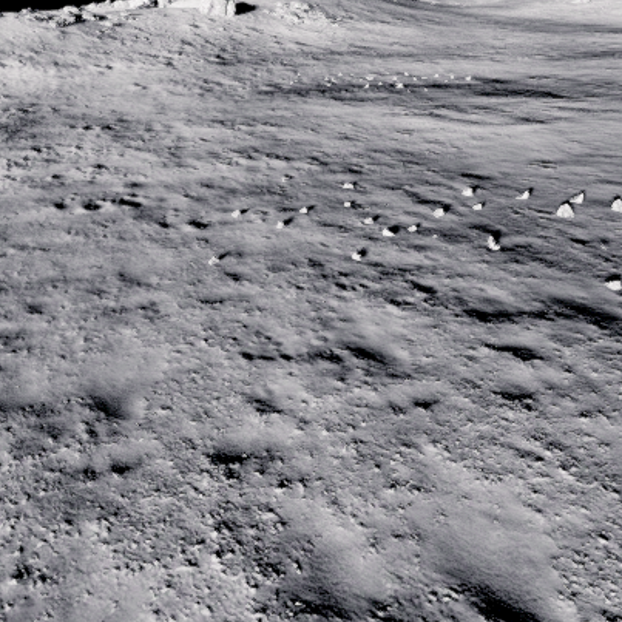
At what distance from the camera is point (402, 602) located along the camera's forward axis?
186 inches

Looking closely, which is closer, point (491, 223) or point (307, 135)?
point (491, 223)

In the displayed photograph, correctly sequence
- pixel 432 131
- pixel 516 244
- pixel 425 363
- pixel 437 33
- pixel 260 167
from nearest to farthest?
pixel 425 363
pixel 516 244
pixel 260 167
pixel 432 131
pixel 437 33

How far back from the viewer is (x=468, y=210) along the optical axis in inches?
513

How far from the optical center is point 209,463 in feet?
20.8

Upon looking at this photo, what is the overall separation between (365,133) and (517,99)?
10.3 metres

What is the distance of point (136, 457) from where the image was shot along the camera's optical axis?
6531 mm

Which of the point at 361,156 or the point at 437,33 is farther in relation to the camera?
the point at 437,33

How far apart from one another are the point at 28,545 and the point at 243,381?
3.34 m

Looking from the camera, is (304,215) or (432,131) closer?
(304,215)

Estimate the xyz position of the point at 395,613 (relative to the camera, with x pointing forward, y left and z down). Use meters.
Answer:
(4.63, -0.80, 2.84)

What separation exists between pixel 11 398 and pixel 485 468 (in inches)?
275

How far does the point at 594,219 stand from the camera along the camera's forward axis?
12036 mm

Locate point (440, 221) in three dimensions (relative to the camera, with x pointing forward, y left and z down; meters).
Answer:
(12.52, -3.32, -2.29)

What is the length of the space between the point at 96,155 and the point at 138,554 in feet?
59.9

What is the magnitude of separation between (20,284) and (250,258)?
199 inches

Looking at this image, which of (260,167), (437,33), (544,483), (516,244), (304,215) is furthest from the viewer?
(437,33)

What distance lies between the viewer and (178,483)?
6115mm

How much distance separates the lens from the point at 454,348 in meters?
8.02

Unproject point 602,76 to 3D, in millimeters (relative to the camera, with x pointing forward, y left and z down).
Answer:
(30107, -18047, -14515)

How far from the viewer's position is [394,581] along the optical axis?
16.0ft

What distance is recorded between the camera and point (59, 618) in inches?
191

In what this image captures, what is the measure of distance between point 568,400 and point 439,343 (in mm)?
2110
